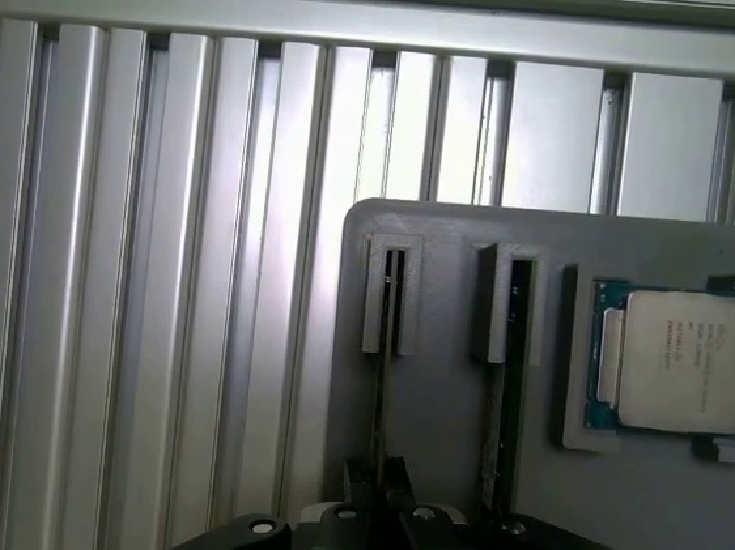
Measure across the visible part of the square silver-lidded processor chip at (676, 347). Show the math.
Real size ≈ 4.2 cm
Edges: (670, 431), (681, 291)
Size in pixels = √((681 - 670)² + (431 - 291)²) = 140 px
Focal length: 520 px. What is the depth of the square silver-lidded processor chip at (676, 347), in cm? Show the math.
Distance from the camera = focal length · real size / size in pixels = 520 · 4.2 / 140 = 15.6 cm
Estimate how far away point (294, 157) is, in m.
0.180
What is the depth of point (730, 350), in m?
0.152
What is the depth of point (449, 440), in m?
0.169
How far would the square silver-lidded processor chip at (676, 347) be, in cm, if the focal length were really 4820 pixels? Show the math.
Distance from the camera = focal length · real size / size in pixels = 4820 · 4.2 / 140 = 144.6 cm
